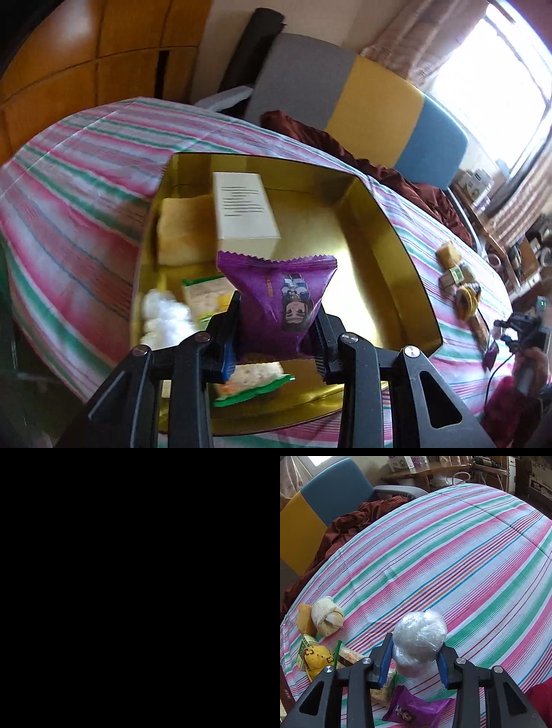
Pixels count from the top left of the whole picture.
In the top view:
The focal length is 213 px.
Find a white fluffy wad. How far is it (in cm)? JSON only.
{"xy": [162, 317], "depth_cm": 12.4}
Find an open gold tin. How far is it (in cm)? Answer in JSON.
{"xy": [390, 227], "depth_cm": 25.0}
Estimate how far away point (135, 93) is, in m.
0.622
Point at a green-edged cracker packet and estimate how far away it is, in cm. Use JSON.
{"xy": [248, 379], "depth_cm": 12.7}
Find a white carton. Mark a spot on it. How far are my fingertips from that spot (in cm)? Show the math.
Where the fingertips would meet: at (273, 296), depth ≈ 13.1 cm
White carton: at (241, 210), depth ≈ 18.7 cm
Ahead = object depth − fingertip depth = 18.7 − 13.1 = 5.6 cm
Right of the fingertips ≈ -2.9 cm
Down from the fingertips ≈ -6.2 cm
Distance = √(ahead² + right² + down²) = √(5.6² + (-2.9)² + (-6.2)²) = 8.8 cm
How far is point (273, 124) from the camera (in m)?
0.481
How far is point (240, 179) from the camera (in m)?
0.217
